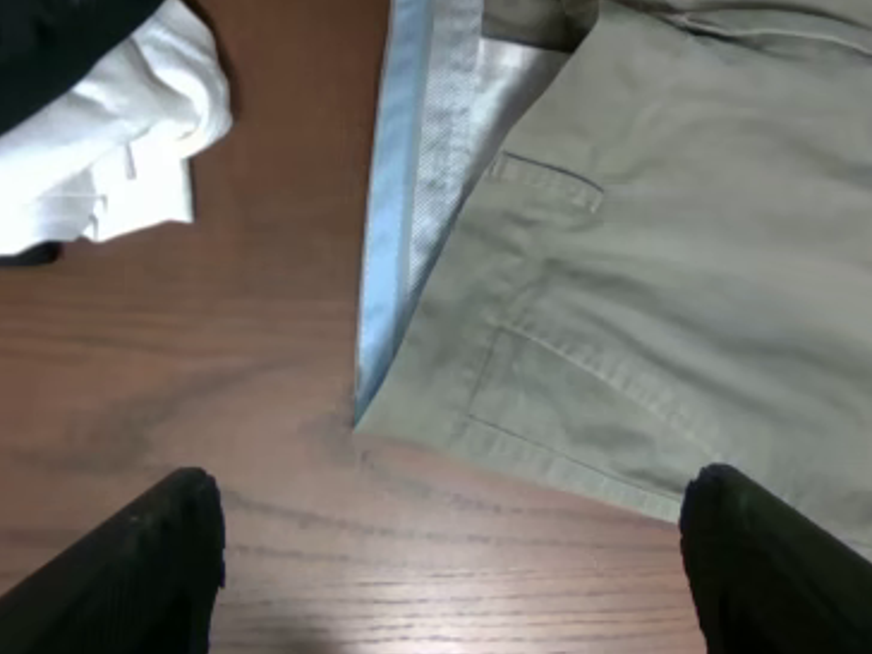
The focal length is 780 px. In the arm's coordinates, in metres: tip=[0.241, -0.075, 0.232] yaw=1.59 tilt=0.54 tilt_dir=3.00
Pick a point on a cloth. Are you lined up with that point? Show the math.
Cloth: pixel (80, 176)
Going straight down, the gripper lands at: (400, 349)
Gap right in the picture ≈ -0.123 m
Gap up in the picture ≈ 0.067 m
Picture right, in the arm's axes = (cos(yaw), sin(yaw)) = (cos(1.59), sin(1.59)) = (-0.019, 1.000)
Picture up, in the arm's axes = (-sin(yaw), cos(yaw)) = (-1.000, -0.019)
Move = gap right · picture right + gap up · picture up = -0.123 · (-0.019, 1.000) + 0.067 · (-1.000, -0.019) = (-0.065, -0.124) m
New position = tip + move = (0.241, -0.075) + (-0.065, -0.124) = (0.176, -0.199) m
Length of the move = √((-0.065)² + (-0.124)²) = 0.140 m
Lined up (within 0.02 m)? 0.140 ≥ 0.02, so no
